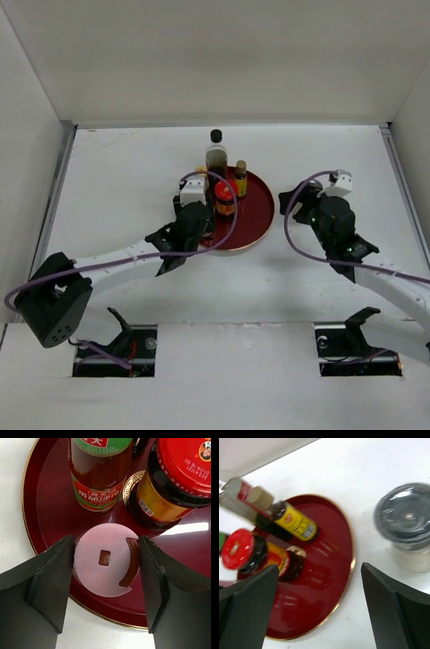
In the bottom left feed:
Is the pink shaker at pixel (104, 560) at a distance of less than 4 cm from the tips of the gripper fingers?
Yep

